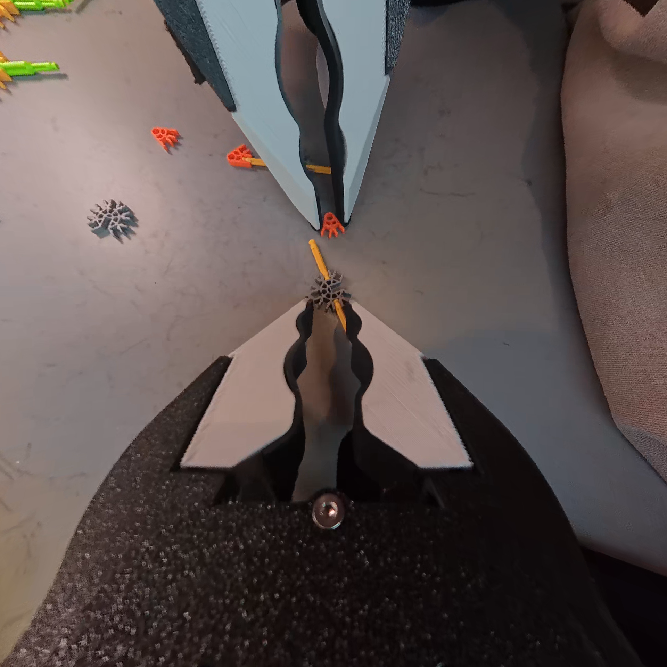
**Question:** What's the distance to the grey snowflake-shaped connector at pixel (x=329, y=291) from the camera position?
**Answer:** Approximately 15.5 cm.

**Question:** Using depth, how far is point (x=544, y=481) from the grey table at pixel (x=108, y=343)?
**Answer:** ~18.7 cm

**Question:** What distance is the grey snowflake connector at pixel (x=112, y=218) from the camera at?
**Answer:** It's 15.6 cm away.

**Question:** How far away does the grey table at pixel (x=108, y=343) sit from the point where this was shot?
**Answer:** Its depth is about 14.6 cm.

